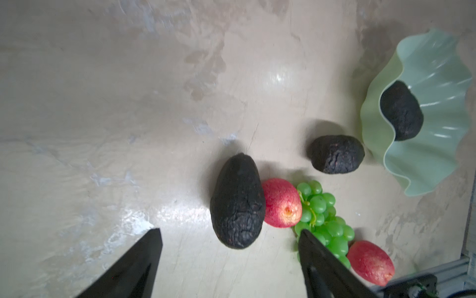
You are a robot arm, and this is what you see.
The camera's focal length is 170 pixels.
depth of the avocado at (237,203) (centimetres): 16.3
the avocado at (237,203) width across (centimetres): 5.7
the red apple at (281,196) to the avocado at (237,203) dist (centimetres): 6.0
